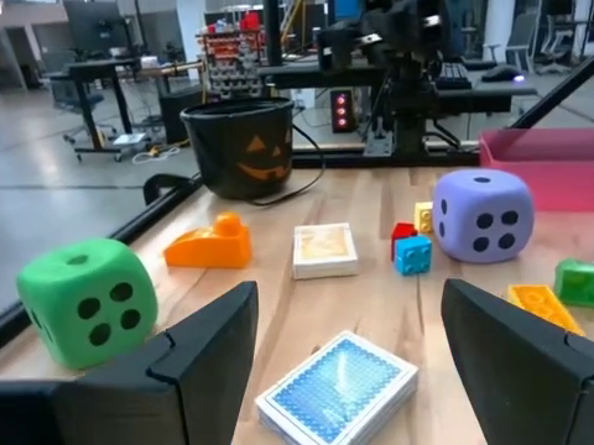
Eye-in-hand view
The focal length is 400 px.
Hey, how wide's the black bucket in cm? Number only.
14.5
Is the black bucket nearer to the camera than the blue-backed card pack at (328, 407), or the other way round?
blue-backed card pack
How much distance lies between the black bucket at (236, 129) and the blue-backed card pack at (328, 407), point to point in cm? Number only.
41.3
